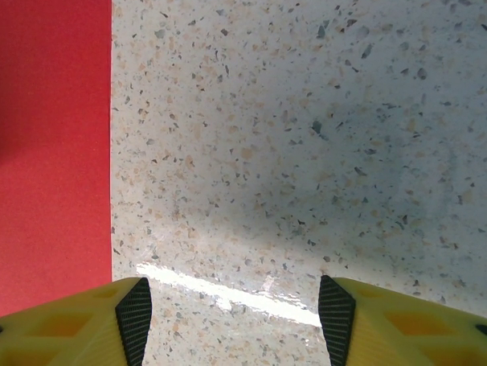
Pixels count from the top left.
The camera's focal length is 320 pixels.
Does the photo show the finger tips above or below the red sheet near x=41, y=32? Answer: In the photo, the finger tips are below the red sheet near x=41, y=32.
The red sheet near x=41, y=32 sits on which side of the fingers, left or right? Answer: Confirmed: left.
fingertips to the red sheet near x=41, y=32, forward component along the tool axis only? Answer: That'd be 89 millimeters.
